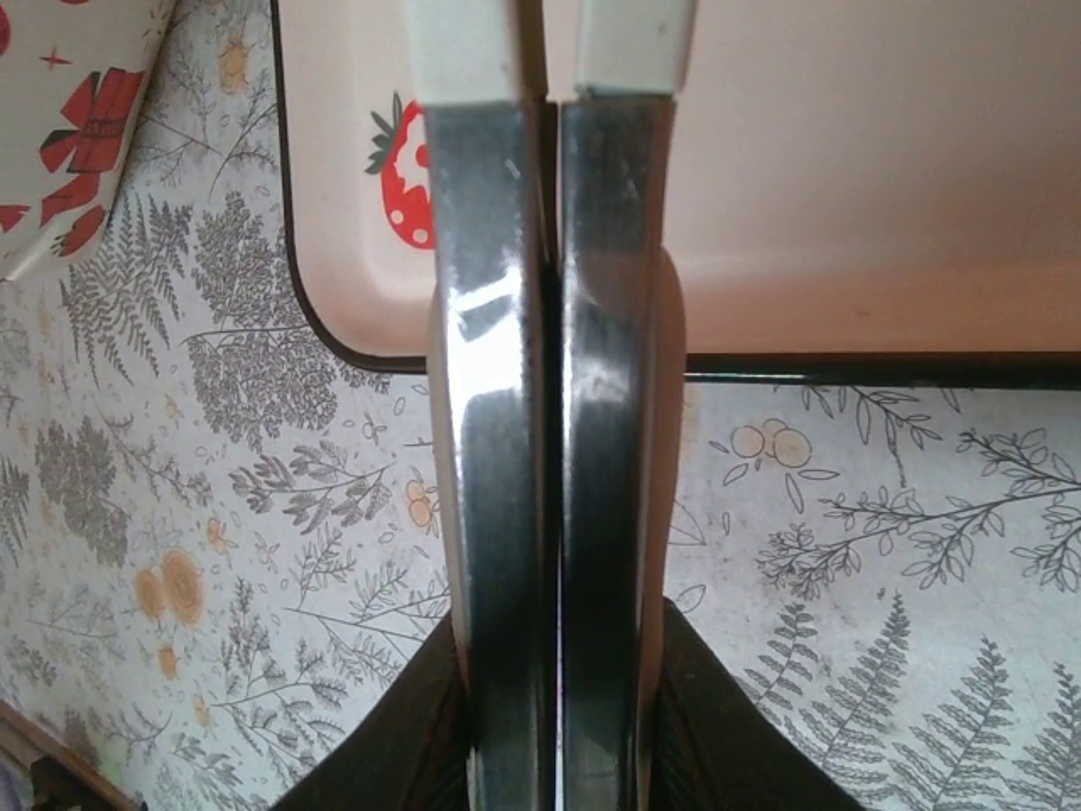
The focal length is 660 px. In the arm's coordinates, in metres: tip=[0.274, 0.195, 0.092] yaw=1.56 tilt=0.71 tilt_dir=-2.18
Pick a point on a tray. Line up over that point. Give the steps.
Tray: at (845, 169)
Going straight down, the gripper lands at: (746, 513)
Gap right in the picture ~ 0.022 m
Gap up in the picture ~ 0.078 m
Picture right, in the arm's axes = (cos(yaw), sin(yaw)) = (cos(1.56), sin(1.56)) = (0.011, 1.000)
Picture up, in the arm's axes = (-sin(yaw), cos(yaw)) = (-1.000, 0.011)
Move = gap right * picture right + gap up * picture up = 0.022 * (0.011, 1.000) + 0.078 * (-1.000, 0.011) = (-0.078, 0.023) m
New position = tip + move = (0.274, 0.195) + (-0.078, 0.023) = (0.196, 0.218) m
Length of the move = sqrt((-0.078)**2 + 0.023**2) = 0.081 m
Lined up before moving (within 0.02 m)? 0.081 >= 0.02, so no
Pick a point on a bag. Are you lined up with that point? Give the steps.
Bag: at (59, 136)
Going straight down, the gripper lands at: (746, 513)
Gap right in the picture ~ -0.268 m
Gap up in the picture ~ 0.132 m
Picture right, in the arm's axes = (cos(yaw), sin(yaw)) = (cos(1.56), sin(1.56)) = (0.011, 1.000)
Picture up, in the arm's axes = (-sin(yaw), cos(yaw)) = (-1.000, 0.011)
Move = gap right * picture right + gap up * picture up = -0.268 * (0.011, 1.000) + 0.132 * (-1.000, 0.011) = (-0.135, -0.267) m
New position = tip + move = (0.274, 0.195) + (-0.135, -0.267) = (0.139, -0.072) m
Length of the move = sqrt((-0.135)**2 + (-0.267)**2) = 0.299 m
Lined up (within 0.02 m)? 0.299 >= 0.02, so no
